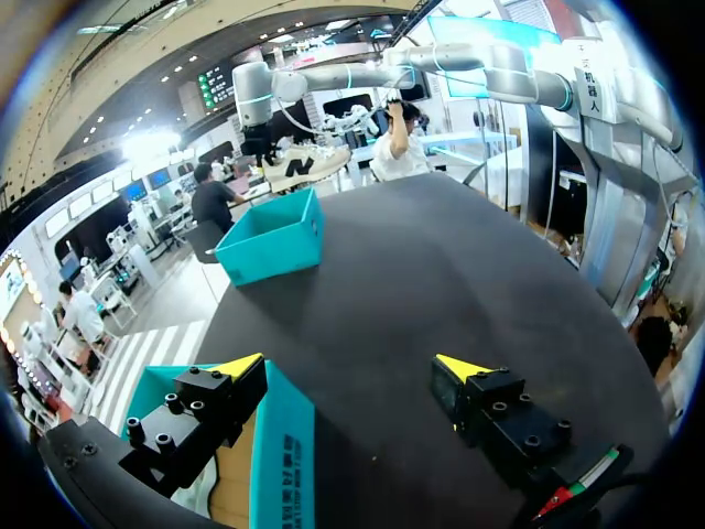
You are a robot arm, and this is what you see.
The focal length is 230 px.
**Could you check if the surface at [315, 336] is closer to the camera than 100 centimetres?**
yes

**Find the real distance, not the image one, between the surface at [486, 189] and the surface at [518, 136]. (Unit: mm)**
The distance is about 1600 millimetres.

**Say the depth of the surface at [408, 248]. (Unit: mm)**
It's 620 millimetres away.

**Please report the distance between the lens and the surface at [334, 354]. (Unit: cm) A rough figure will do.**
Looks like 41 centimetres.

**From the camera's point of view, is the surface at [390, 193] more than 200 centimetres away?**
no

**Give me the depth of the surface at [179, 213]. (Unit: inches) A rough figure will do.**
166 inches from the camera.

